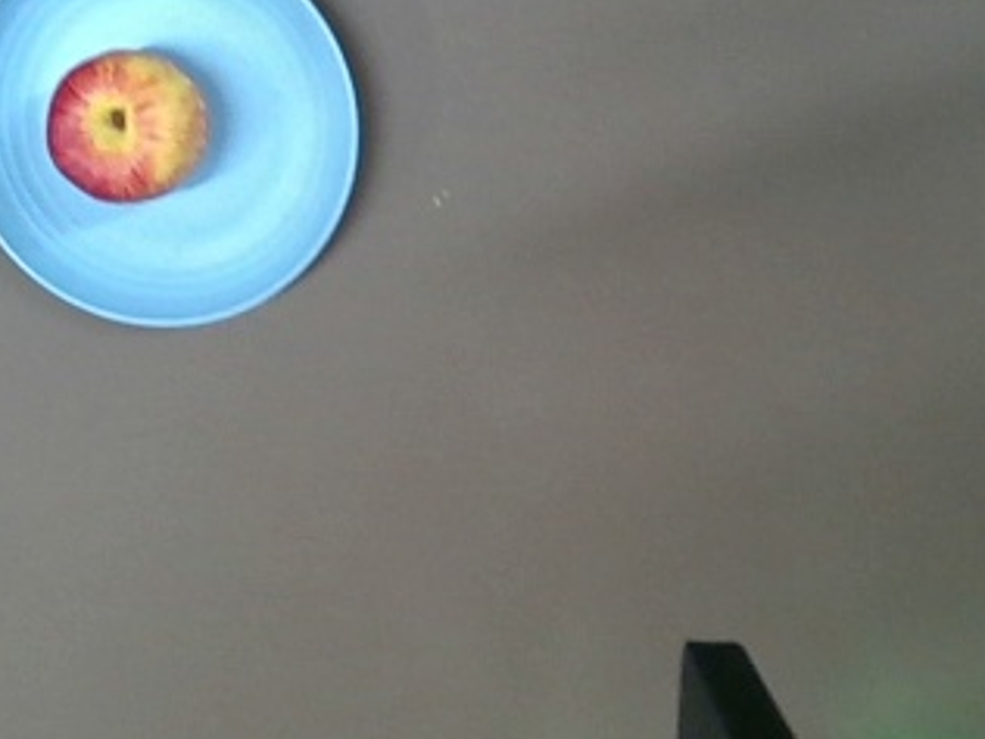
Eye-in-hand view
Ignore everything else; how wide is the apple? Use a full sentence.
Edge to edge, the apple spans 7.3 centimetres.
Quick one: depth of the blue plate? Use a full sentence.
Seen from the camera, the blue plate lies at a depth of 62.1 centimetres.
